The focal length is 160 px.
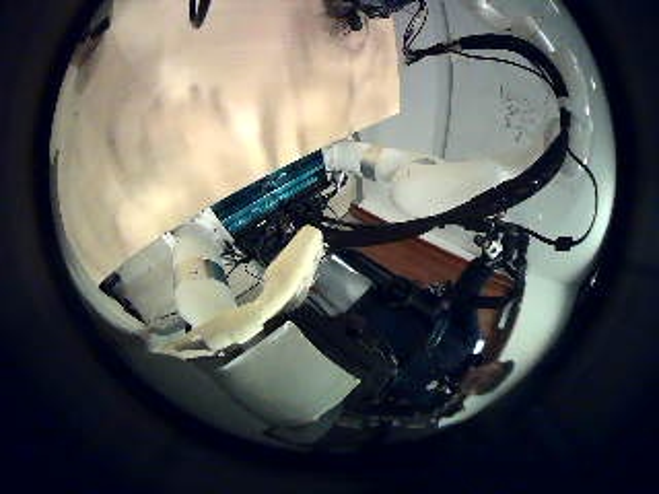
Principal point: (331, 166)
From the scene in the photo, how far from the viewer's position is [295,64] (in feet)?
0.918

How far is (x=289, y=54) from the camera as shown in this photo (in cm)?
26.3

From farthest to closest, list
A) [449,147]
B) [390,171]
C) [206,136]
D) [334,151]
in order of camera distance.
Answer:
[449,147], [334,151], [390,171], [206,136]

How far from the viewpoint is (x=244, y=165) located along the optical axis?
271 millimetres

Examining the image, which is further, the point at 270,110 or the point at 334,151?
the point at 334,151

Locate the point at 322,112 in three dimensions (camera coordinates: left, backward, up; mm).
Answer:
(23, -363, 131)

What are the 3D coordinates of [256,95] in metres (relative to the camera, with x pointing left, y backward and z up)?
(0.136, -0.250, 0.128)

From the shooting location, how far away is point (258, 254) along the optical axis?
0.399m

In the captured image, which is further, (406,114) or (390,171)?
(406,114)

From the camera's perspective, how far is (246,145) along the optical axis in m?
0.264

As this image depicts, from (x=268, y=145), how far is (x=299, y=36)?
0.791 ft

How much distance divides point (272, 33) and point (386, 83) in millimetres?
433

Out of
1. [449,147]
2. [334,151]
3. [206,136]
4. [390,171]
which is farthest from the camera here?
[449,147]

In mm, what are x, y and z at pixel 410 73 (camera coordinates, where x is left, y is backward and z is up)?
(-536, -887, 637)

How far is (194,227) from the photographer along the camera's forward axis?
8.99 inches

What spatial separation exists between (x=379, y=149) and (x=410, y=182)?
0.144 meters

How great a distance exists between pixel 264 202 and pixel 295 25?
0.420 m

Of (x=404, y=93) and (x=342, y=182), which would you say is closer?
(x=342, y=182)

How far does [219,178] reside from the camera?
24.3 centimetres

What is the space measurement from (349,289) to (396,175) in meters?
0.556

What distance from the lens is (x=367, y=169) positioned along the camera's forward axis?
0.383m

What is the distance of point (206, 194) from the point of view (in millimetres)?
232

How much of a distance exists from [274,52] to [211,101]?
0.487ft
